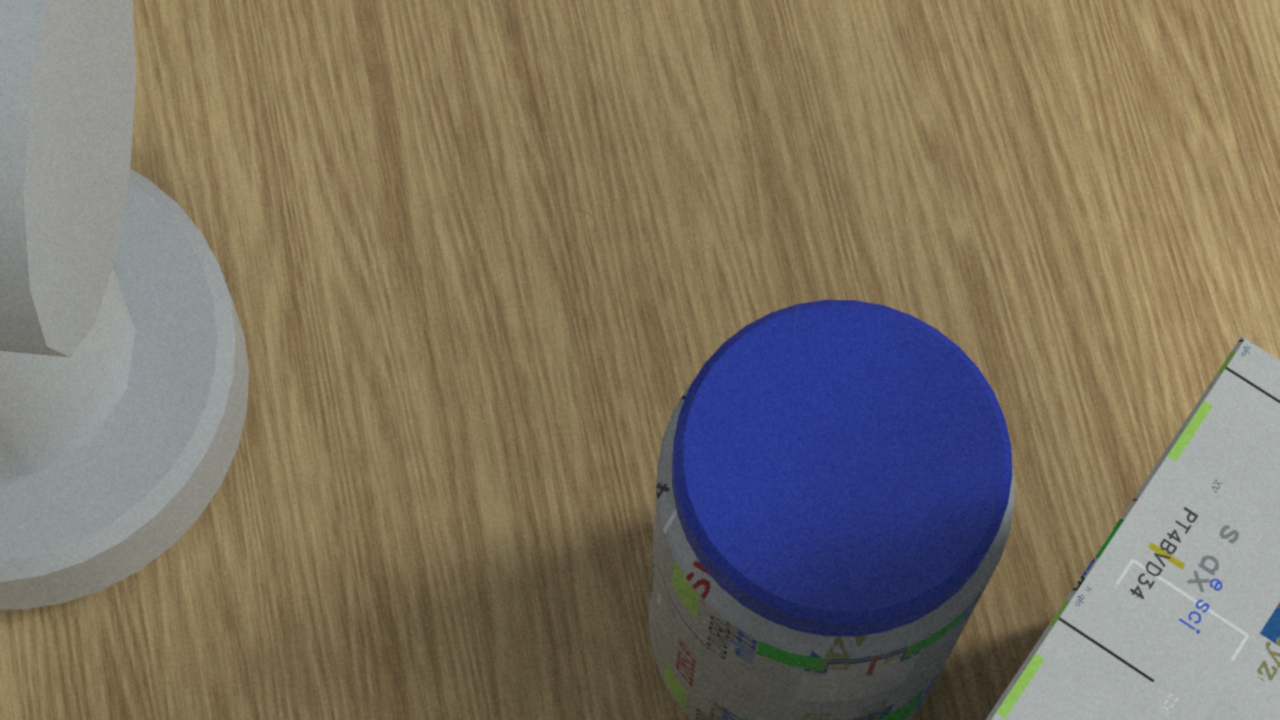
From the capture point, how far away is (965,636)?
26.59 inches

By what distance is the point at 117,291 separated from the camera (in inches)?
25.33

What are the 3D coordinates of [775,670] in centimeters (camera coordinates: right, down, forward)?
(2.9, 6.6, 56.6)

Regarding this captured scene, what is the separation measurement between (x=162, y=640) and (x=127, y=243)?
10.1 cm

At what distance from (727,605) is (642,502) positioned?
140 mm

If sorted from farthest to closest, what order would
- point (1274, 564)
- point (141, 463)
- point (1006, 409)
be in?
point (1006, 409) > point (141, 463) > point (1274, 564)

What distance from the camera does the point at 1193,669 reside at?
1.498 feet

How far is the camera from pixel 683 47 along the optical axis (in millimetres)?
730

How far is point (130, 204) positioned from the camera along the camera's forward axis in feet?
2.213

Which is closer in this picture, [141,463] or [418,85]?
[141,463]

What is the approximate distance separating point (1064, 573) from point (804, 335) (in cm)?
16.3

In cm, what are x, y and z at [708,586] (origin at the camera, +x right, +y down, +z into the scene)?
(1.4, 4.7, 54.9)

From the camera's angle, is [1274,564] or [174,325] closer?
[1274,564]

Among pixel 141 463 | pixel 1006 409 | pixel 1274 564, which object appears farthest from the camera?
pixel 1006 409

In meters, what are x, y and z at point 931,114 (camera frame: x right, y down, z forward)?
(0.079, -0.067, 0.724)

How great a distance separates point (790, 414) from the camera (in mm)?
543

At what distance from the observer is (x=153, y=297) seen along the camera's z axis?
66.6cm

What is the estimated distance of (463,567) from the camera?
68.0cm

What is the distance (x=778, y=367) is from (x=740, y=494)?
1.12 inches

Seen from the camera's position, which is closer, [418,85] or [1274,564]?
[1274,564]

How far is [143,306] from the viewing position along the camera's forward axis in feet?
2.183

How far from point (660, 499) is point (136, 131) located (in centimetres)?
23.3

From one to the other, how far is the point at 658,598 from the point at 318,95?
193 millimetres
